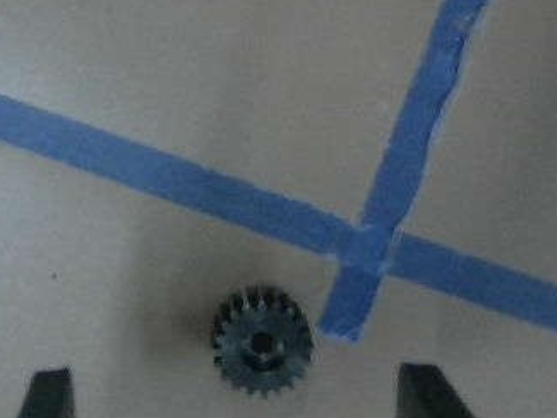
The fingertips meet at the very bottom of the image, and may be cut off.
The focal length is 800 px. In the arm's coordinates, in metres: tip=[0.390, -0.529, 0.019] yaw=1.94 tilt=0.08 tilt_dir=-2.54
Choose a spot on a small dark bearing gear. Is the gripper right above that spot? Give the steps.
Small dark bearing gear: at (261, 328)
Spot straight below the gripper: (230, 376)
Gap right in the image ~ 0.007 m
Gap up in the image ~ 0.010 m
Image right, in the arm's axes = (cos(yaw), sin(yaw)) = (cos(1.94), sin(1.94)) = (-0.361, 0.933)
Image up, in the arm's axes = (-sin(yaw), cos(yaw)) = (-0.933, -0.361)
Move = gap right * image right + gap up * image up = 0.007 * (-0.361, 0.933) + 0.010 * (-0.933, -0.361) = (-0.012, 0.003) m
Goal = tip + move = (0.390, -0.529) + (-0.012, 0.003) = (0.378, -0.526) m
Distance to move = sqrt((-0.012)**2 + 0.003**2) = 0.012 m
Lined up (within 0.02 m)? 0.012 < 0.02, so yes
